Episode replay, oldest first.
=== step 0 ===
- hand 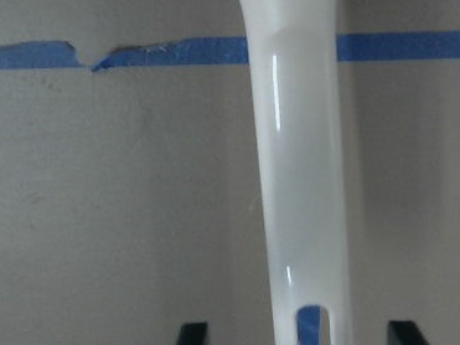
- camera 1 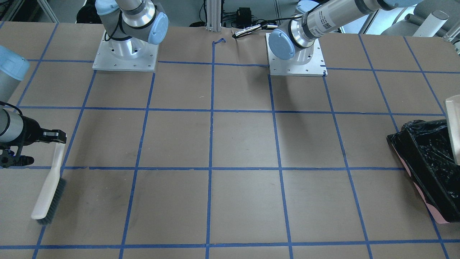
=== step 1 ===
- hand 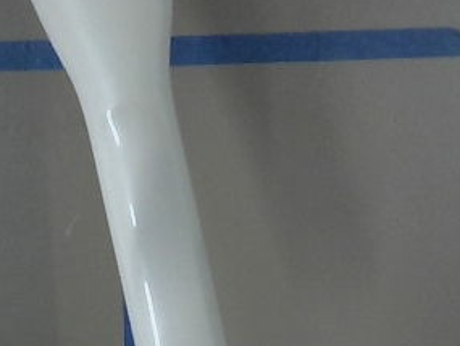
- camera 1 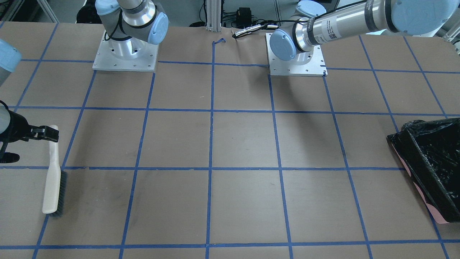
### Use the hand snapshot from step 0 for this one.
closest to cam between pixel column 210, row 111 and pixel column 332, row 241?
Pixel column 332, row 241.

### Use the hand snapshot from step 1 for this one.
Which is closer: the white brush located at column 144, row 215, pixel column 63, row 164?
The white brush located at column 144, row 215.

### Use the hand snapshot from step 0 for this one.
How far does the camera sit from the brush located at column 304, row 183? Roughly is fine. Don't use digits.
Fifteen centimetres.

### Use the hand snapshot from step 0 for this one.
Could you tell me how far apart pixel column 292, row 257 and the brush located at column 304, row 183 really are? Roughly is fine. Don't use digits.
Two centimetres.

